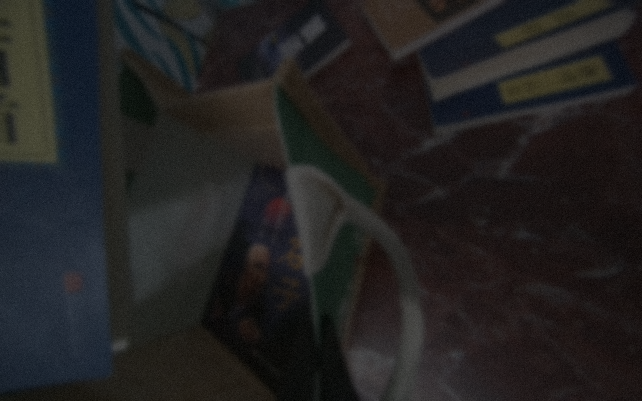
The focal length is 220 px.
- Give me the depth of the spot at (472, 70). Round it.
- 0.27 meters.
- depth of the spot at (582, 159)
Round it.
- 0.24 meters.
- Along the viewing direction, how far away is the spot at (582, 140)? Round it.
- 0.24 meters.
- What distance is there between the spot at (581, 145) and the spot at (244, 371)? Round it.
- 0.43 meters.
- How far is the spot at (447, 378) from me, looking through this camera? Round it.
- 0.24 meters.
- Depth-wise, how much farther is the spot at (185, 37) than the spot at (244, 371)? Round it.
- 0.34 meters.
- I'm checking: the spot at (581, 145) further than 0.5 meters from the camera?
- Nope.
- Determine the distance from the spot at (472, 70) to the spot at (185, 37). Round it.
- 0.66 meters.
